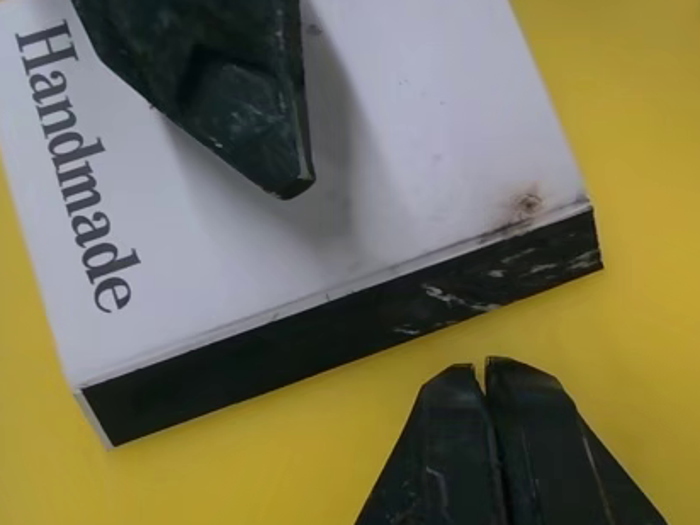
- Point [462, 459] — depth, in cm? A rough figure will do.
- 7 centimetres
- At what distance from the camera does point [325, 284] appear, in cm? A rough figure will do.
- 10 centimetres
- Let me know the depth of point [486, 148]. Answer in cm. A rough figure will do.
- 10 centimetres
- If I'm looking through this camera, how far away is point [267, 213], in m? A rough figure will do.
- 0.10 metres
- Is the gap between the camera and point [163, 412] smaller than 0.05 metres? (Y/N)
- N
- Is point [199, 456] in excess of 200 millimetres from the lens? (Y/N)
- N
